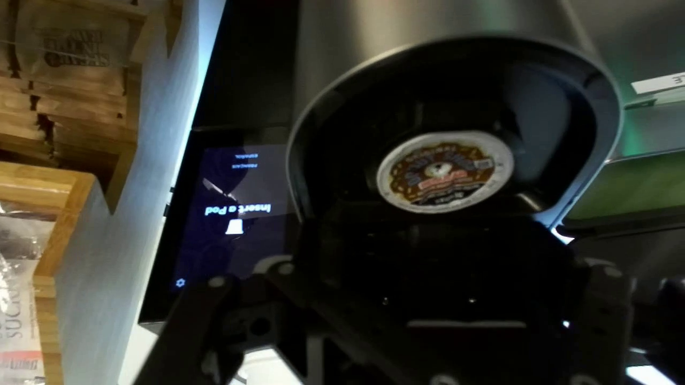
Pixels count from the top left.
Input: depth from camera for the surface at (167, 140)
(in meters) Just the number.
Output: 0.328
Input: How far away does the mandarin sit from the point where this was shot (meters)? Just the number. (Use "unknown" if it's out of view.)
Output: unknown
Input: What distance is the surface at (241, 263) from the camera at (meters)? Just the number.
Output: 0.201
